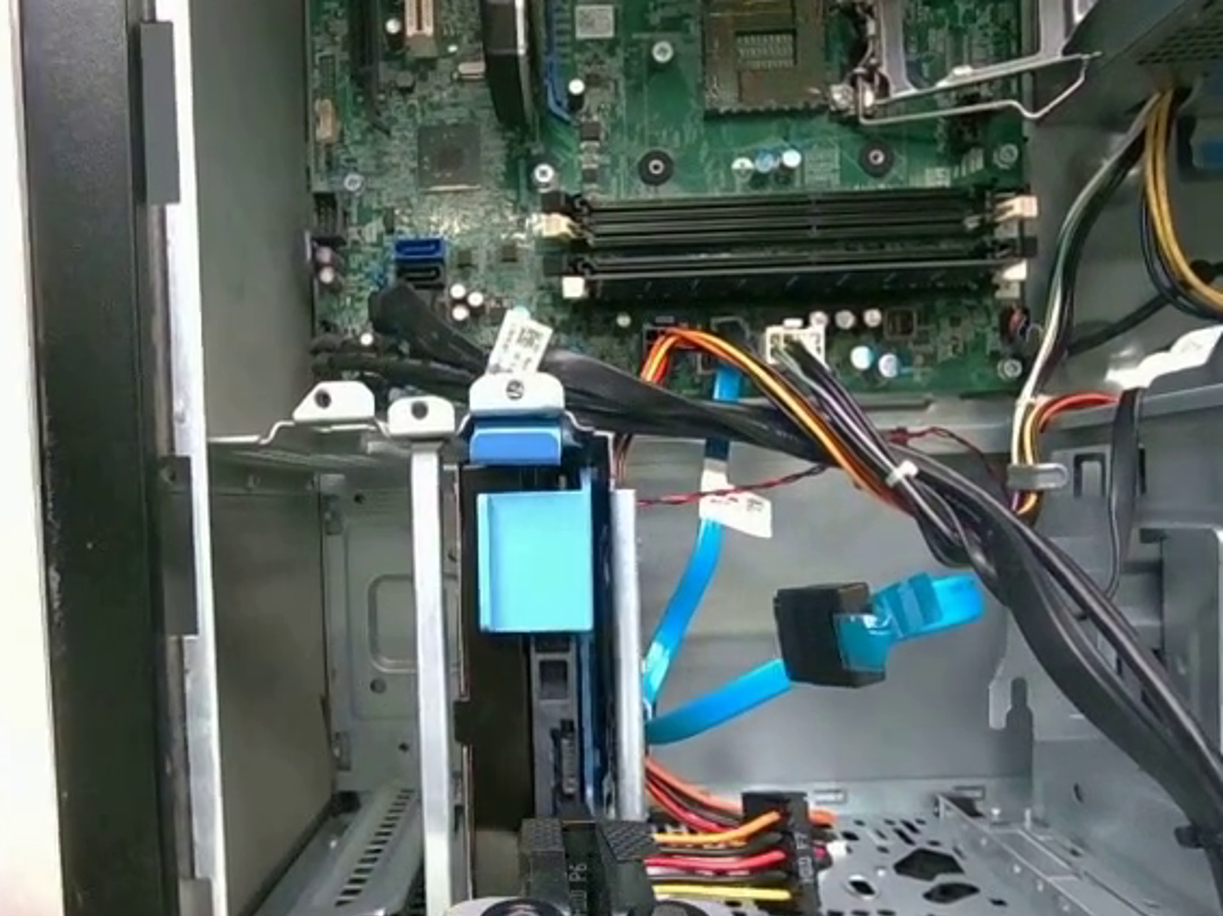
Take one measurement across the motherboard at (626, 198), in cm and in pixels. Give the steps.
Physical size ~ 23.2 cm
Edge pixels: (314, 198), (1022, 198)
Size in pixels = 1022 - 314 = 708 px
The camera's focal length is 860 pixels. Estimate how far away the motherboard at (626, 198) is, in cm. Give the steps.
Depth = focal length * physical size / size in pixels = 860 * 23.2 / 708 = 28.2 cm
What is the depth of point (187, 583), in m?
0.152
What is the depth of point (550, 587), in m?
0.160
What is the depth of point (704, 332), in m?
0.285
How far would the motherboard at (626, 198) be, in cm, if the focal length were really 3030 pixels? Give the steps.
Depth = focal length * physical size / size in pixels = 3030 * 23.2 / 708 = 99.3 cm
